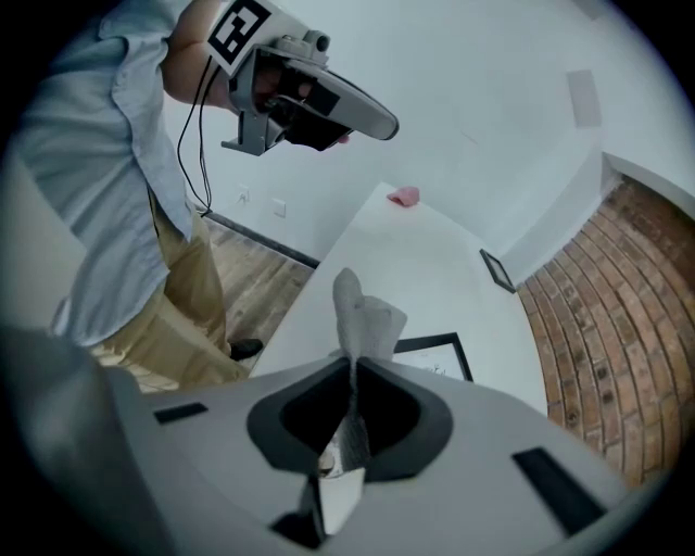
Which is at a greater distance from the camera, pixel [484, 165] or the cloth located at [357, 321]? Answer in a sentence. Between pixel [484, 165] and the cloth located at [357, 321], the greater distance from the camera belongs to pixel [484, 165].
Check the photo: how much farther is pixel [356, 210] than pixel [366, 278]? Answer in a sentence. From the camera, pixel [356, 210] is more distant than pixel [366, 278] by 54.9 cm.
Depth-wise, pixel [490, 214] or pixel [388, 224]: which comes first? Answer in a sentence. In the depth comparison of pixel [490, 214] and pixel [388, 224], the closer one is pixel [388, 224].
Which is nearer to us in this shot, pixel [427, 295] or pixel [245, 232]? Answer in a sentence. Between pixel [427, 295] and pixel [245, 232], the one closer to the camera is pixel [427, 295].
